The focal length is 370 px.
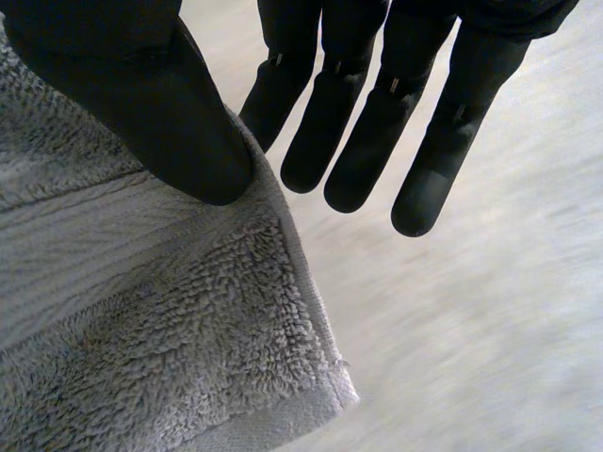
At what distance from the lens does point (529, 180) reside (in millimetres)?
456

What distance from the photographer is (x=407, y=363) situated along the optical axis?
488 mm

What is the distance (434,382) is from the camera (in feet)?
1.574

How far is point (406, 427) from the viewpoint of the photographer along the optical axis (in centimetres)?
48.7

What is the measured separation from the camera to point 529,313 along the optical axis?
44.8 cm

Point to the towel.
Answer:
(141,320)

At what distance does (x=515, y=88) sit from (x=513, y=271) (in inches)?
9.08

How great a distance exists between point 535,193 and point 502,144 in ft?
0.237

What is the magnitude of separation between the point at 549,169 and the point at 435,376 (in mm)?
296

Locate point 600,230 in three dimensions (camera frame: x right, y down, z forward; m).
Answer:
(0.358, 0.009, 0.435)

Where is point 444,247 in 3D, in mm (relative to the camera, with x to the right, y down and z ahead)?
(190, 32, 482)

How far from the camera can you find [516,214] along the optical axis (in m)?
0.459

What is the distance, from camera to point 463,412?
466 mm

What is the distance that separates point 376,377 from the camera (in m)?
0.498

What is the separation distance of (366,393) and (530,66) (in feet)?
1.542
